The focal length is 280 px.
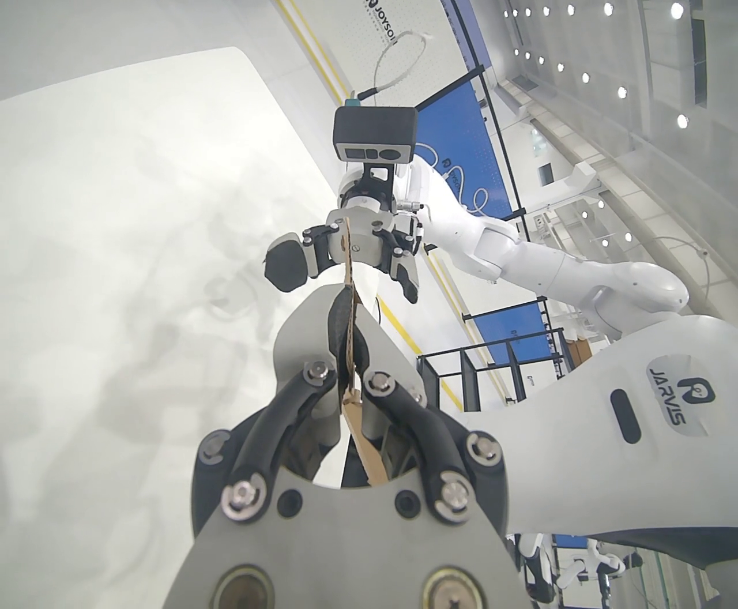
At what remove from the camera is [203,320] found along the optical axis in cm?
32.1

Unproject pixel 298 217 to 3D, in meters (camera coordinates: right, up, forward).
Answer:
(-0.104, 0.178, 0.534)

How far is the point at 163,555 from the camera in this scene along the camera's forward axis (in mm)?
223

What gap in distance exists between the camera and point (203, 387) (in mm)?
301

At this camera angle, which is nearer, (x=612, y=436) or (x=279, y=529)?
(x=279, y=529)

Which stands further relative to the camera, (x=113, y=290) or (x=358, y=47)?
(x=358, y=47)

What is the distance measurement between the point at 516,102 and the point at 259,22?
5469 mm

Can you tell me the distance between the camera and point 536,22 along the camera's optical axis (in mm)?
4299

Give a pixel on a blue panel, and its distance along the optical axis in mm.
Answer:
(455, 134), 2519 mm

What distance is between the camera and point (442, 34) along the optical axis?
80.87 inches

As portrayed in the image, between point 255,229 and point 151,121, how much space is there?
17.9 cm

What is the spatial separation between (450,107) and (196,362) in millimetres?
2994

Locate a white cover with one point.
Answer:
(680, 404)

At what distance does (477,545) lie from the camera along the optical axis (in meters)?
0.050

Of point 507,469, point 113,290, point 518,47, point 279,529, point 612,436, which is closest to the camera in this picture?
point 279,529

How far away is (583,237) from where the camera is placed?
4745mm

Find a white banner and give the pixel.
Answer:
[379,22]

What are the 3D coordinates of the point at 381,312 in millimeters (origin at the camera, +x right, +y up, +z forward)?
(218, -26, 2097)

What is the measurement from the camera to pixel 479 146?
8.345 feet

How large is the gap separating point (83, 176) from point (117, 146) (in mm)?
58
